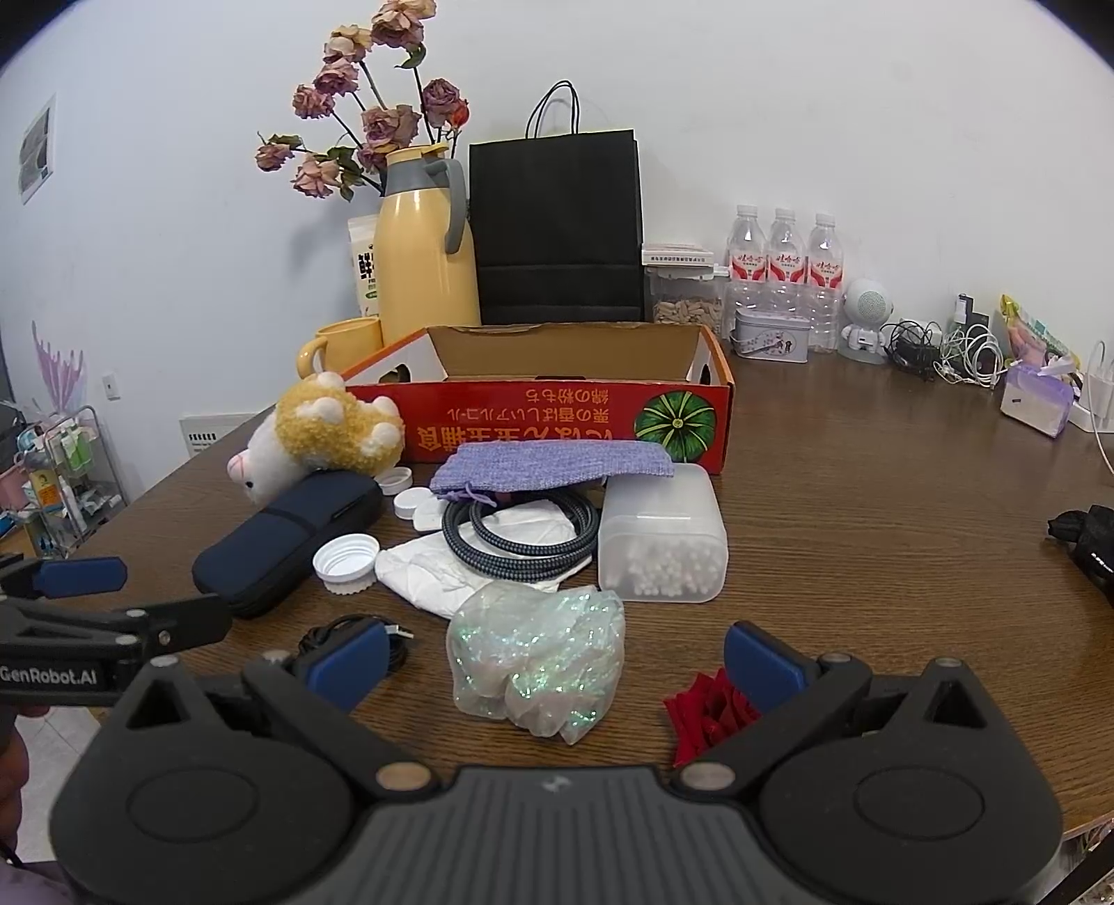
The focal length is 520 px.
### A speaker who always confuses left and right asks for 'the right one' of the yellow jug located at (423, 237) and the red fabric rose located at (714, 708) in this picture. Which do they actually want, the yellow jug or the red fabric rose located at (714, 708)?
the yellow jug

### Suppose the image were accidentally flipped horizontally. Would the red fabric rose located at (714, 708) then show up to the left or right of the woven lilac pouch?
left

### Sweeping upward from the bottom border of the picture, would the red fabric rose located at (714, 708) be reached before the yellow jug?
yes

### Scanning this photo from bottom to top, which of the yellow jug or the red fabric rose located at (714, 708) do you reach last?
the yellow jug

